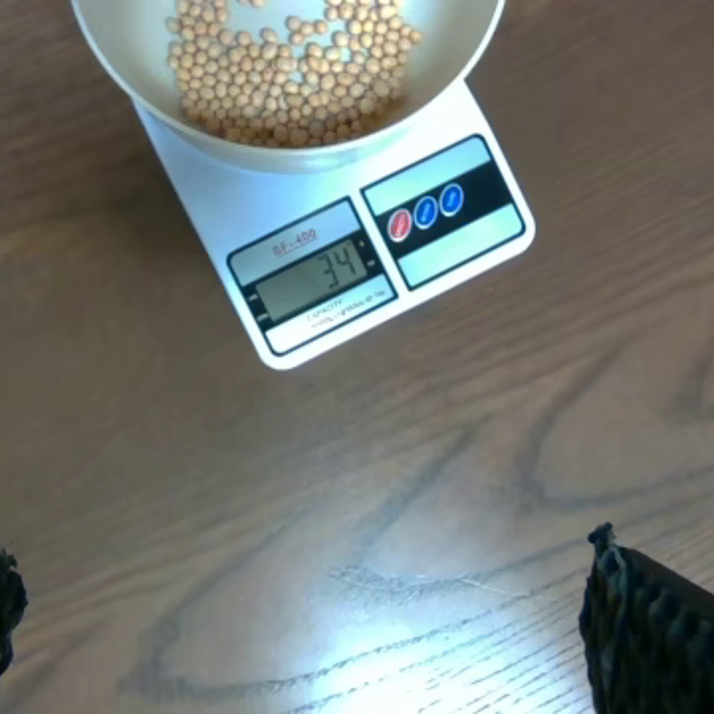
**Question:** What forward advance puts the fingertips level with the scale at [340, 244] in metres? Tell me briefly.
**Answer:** About 0.235 metres, forward only.

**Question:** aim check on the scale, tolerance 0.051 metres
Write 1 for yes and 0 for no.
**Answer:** 1

